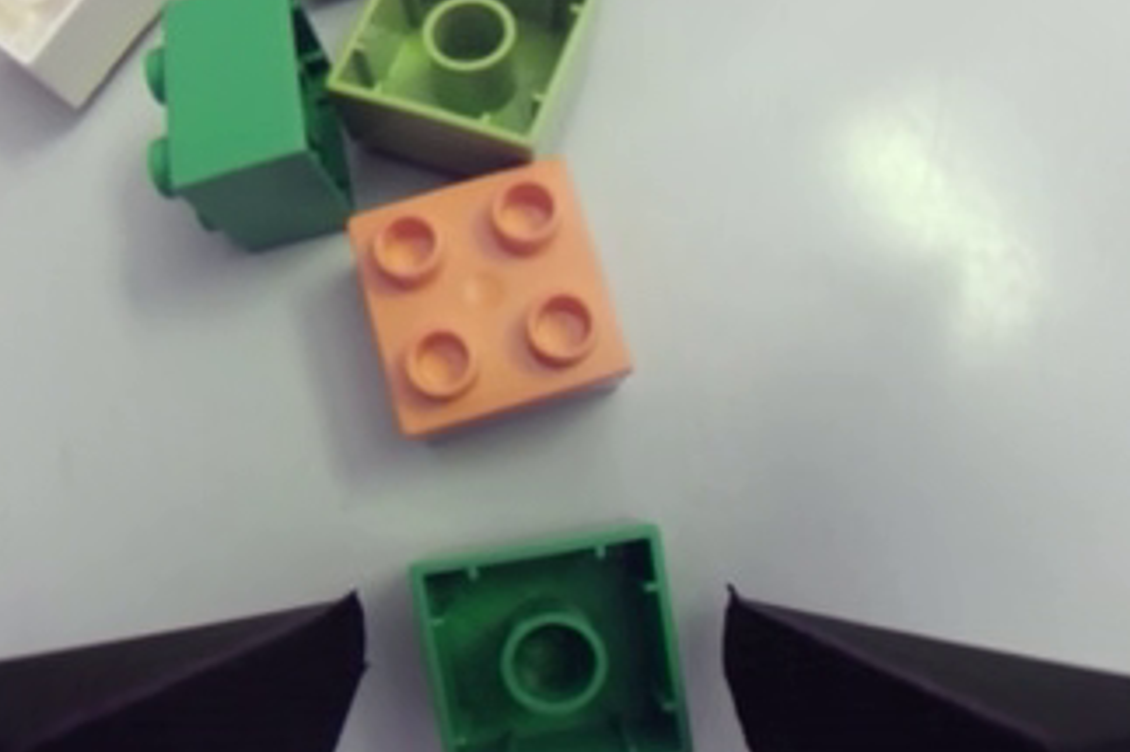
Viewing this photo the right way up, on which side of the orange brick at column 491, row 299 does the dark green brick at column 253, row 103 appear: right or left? left
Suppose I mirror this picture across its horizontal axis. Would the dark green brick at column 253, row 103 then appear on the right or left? left
